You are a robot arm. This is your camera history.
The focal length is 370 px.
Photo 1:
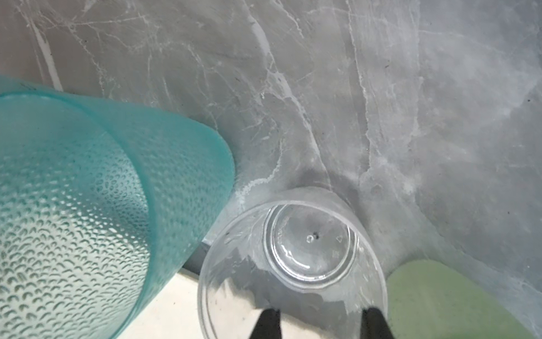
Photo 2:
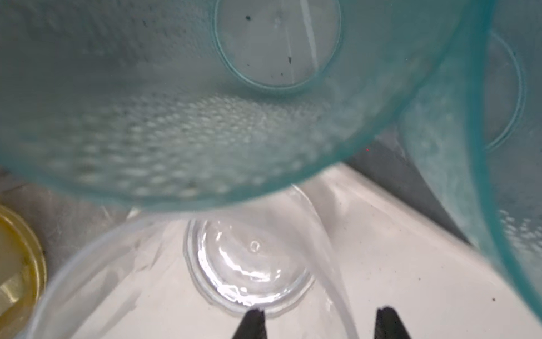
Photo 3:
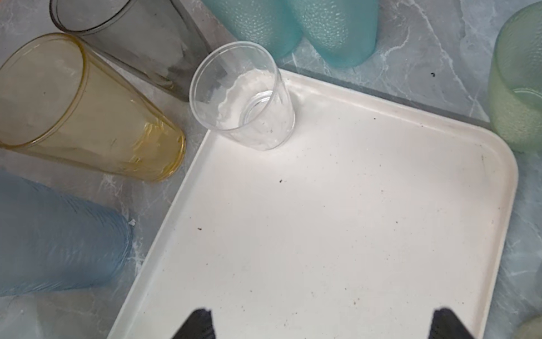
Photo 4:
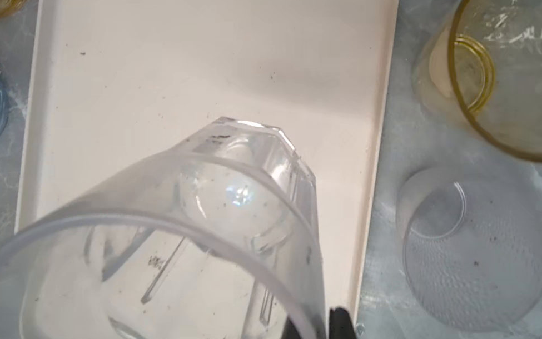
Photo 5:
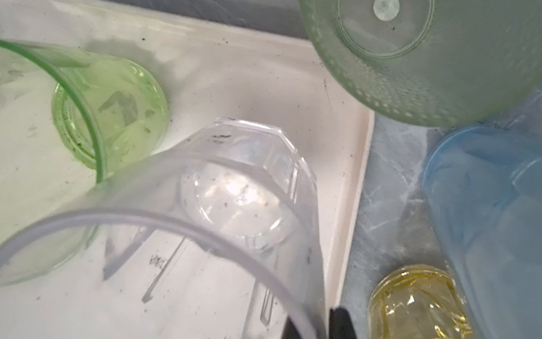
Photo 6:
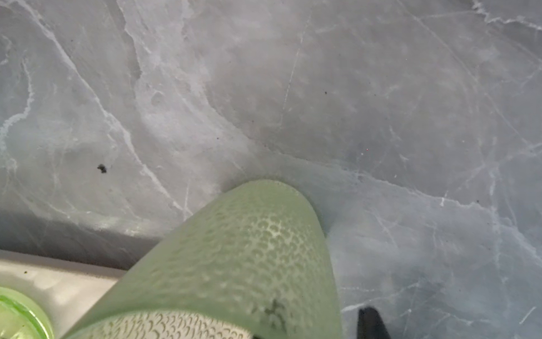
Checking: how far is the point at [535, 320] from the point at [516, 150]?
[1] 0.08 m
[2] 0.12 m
[1] 0.08 m

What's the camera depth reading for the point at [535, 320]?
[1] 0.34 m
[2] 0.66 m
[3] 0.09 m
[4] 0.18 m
[4] 0.18 m

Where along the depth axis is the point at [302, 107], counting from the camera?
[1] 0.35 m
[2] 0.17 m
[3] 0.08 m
[2] 0.17 m

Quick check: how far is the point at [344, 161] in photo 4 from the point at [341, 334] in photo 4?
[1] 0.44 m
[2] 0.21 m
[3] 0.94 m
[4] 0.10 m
[2] 0.21 m

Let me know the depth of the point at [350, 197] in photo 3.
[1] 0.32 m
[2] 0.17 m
[1] 0.32 m

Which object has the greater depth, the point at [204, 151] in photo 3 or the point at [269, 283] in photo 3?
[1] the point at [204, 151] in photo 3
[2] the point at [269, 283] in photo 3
[1] the point at [204, 151] in photo 3

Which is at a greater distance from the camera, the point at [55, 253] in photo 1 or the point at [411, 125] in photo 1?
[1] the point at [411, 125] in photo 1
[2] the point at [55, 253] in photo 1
[1] the point at [411, 125] in photo 1

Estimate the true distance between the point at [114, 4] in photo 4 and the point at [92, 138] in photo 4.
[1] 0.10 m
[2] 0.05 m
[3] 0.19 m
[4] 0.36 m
[1] 0.10 m

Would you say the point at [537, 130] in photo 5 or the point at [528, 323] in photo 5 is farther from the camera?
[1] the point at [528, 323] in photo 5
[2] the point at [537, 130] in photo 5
[2] the point at [537, 130] in photo 5

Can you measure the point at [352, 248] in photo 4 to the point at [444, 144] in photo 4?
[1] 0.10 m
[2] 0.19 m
[1] 0.10 m

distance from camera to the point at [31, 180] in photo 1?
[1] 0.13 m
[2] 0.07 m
[1] 0.13 m

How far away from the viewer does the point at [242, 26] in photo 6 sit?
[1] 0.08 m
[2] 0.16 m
[2] 0.16 m

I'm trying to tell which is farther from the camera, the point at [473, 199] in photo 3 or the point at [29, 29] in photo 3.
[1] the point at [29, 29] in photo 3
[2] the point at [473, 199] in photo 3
[1] the point at [29, 29] in photo 3

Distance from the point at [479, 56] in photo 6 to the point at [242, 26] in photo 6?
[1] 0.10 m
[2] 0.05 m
[1] 0.10 m

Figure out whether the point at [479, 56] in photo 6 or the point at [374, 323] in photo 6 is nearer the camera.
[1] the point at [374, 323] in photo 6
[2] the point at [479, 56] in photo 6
[1] the point at [374, 323] in photo 6

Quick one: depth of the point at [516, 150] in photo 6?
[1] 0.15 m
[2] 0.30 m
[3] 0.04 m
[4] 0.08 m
[1] 0.15 m

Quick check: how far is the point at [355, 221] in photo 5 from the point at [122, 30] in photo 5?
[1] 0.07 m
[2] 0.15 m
[2] 0.15 m

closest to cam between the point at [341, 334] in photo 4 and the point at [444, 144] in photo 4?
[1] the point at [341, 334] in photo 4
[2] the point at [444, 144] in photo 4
[1] the point at [341, 334] in photo 4

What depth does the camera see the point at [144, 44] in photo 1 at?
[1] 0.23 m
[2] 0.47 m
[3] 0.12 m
[1] 0.23 m

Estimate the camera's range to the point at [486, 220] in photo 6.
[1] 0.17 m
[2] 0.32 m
[1] 0.17 m

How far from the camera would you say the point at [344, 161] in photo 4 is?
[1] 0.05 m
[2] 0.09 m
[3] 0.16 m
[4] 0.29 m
[4] 0.29 m

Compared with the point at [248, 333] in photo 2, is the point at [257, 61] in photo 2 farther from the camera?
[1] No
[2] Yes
[2] Yes

